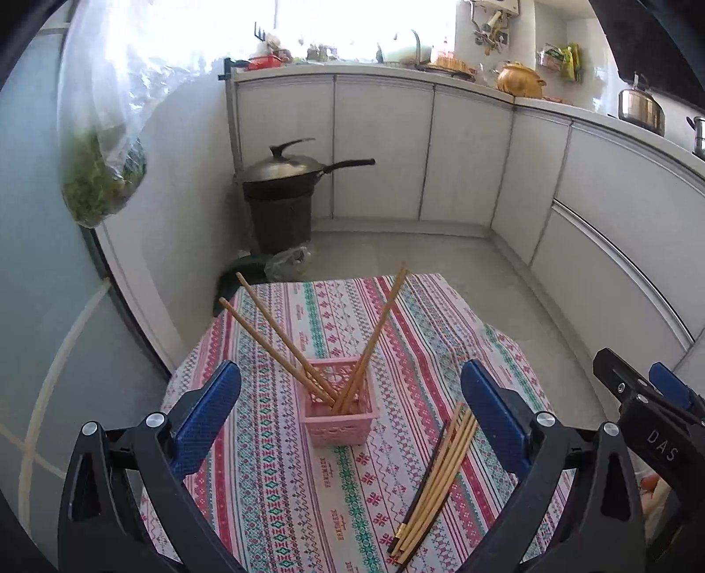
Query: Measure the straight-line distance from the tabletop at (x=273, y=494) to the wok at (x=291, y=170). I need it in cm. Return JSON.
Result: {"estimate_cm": 84.2}
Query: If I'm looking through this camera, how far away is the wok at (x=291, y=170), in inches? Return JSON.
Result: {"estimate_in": 31.5}
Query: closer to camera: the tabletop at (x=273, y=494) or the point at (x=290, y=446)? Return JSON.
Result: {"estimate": "tabletop at (x=273, y=494)"}
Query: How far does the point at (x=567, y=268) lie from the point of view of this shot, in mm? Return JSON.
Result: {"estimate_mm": 729}
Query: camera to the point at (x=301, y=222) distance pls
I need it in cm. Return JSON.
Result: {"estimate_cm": 96.5}
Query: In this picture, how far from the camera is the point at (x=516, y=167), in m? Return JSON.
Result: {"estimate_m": 0.967}
